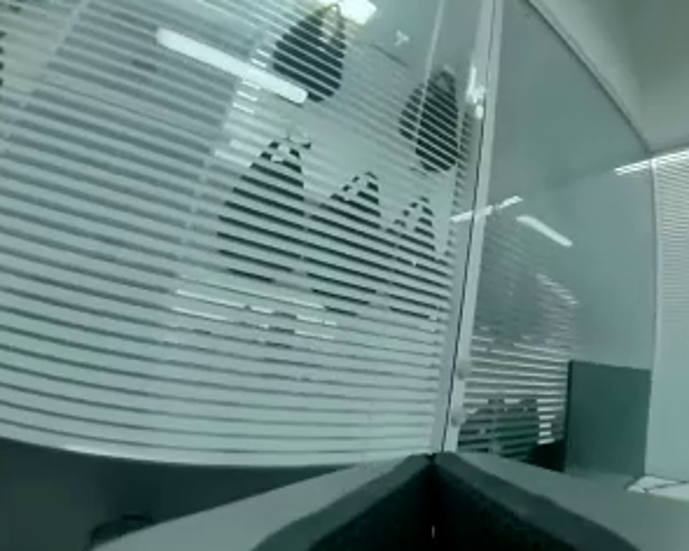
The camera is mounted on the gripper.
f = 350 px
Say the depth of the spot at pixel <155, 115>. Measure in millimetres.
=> 475 millimetres
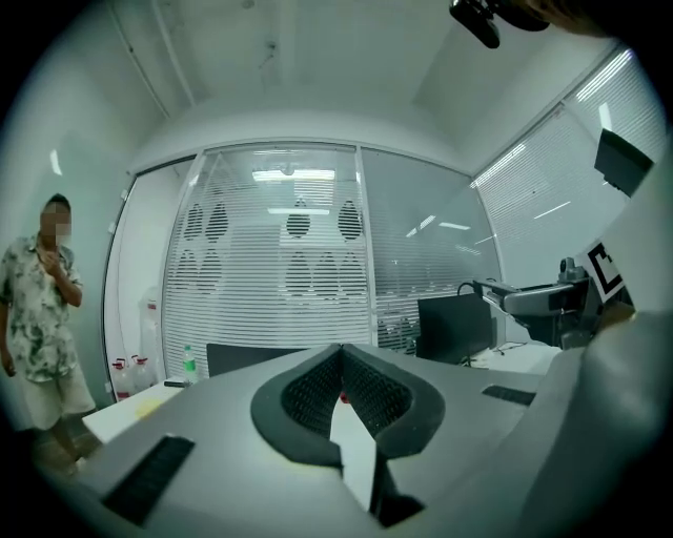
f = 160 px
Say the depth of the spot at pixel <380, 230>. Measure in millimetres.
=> 915 millimetres
